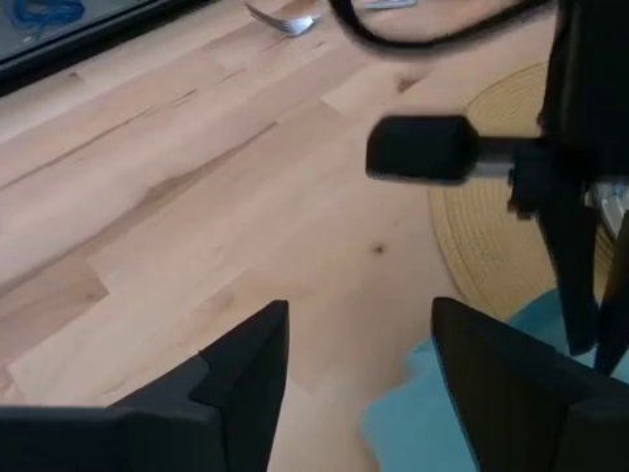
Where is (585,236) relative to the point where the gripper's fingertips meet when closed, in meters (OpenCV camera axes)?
(0.085, -0.020, 0.041)

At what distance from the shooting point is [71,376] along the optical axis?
0.242 m

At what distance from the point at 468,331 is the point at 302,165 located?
0.255 metres

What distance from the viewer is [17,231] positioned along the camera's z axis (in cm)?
29.5

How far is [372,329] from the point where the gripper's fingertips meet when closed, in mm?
153

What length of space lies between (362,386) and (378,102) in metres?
0.237

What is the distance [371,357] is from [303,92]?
0.773ft

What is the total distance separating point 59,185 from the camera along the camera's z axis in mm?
317

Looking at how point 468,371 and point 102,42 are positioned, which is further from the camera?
point 102,42

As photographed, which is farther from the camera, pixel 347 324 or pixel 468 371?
pixel 347 324

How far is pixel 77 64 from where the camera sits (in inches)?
15.44

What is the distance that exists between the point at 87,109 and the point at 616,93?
37.8 centimetres

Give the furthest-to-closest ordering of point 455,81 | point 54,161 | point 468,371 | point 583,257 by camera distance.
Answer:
1. point 455,81
2. point 54,161
3. point 583,257
4. point 468,371

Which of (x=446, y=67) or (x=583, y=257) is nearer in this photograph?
(x=583, y=257)

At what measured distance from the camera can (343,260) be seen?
0.282 meters

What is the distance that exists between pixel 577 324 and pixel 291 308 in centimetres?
15.6

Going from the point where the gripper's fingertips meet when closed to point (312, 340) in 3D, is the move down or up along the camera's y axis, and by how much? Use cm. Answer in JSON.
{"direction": "down", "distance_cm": 4.2}

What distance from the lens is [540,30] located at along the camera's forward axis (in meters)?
0.420

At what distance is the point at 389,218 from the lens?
0.299 metres

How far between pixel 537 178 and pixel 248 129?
24.7 cm

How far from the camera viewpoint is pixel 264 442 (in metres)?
0.076

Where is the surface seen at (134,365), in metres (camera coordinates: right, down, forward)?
(-0.104, 0.074, 0.245)

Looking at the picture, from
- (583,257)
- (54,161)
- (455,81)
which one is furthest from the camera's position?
(455,81)

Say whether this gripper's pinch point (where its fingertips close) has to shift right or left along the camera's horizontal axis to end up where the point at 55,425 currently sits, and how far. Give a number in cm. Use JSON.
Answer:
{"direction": "left", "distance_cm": 3.4}

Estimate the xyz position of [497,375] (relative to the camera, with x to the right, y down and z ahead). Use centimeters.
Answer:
(3.2, 2.5, 7.3)

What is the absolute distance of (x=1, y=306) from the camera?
0.266 meters

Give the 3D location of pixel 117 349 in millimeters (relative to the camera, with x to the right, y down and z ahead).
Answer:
(-116, 67, 251)
